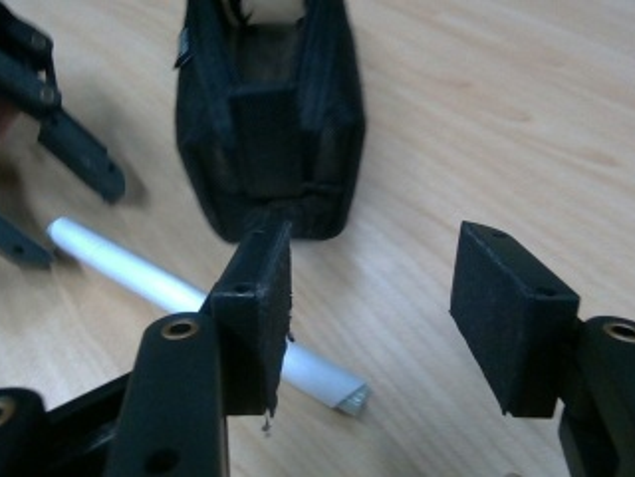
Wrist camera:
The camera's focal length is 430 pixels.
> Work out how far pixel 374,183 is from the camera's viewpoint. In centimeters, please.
Roughly 20.6 cm from the viewpoint.
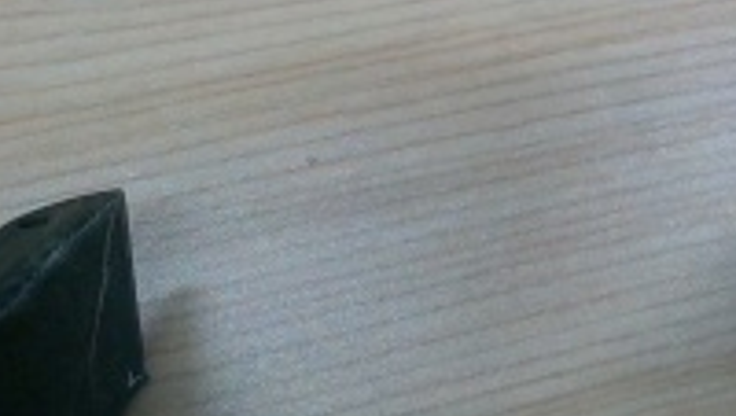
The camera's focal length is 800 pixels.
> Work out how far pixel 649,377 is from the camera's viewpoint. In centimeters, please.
Roughly 9.6 cm from the viewpoint.
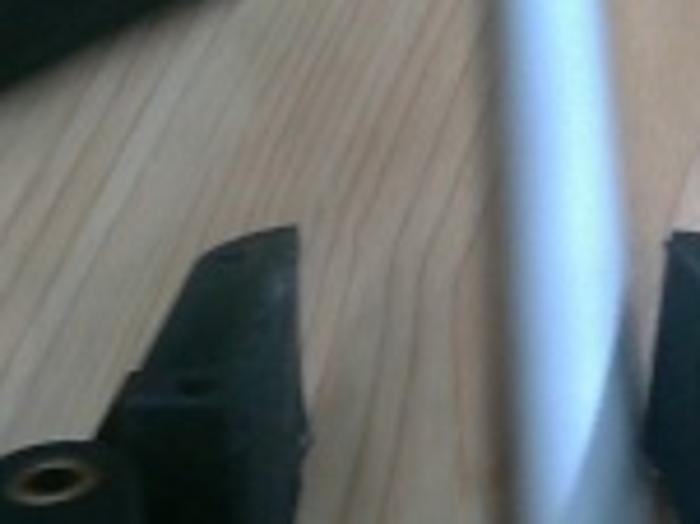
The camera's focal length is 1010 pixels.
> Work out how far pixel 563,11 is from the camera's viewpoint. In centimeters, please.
Roughly 12.4 cm from the viewpoint.
